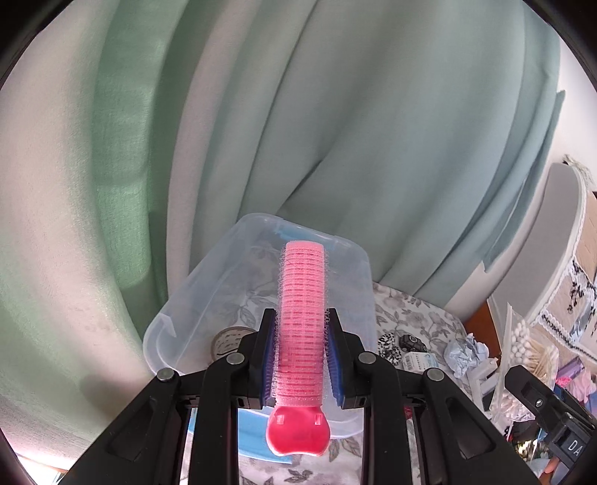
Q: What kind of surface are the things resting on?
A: They are on a surface with a grey and white floral pattern.
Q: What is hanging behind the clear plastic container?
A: Pale green and whitish curtains.
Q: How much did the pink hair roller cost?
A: Can't tell from the photo.
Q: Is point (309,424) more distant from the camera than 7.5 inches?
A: nope
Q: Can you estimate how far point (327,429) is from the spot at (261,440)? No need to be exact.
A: 4 inches
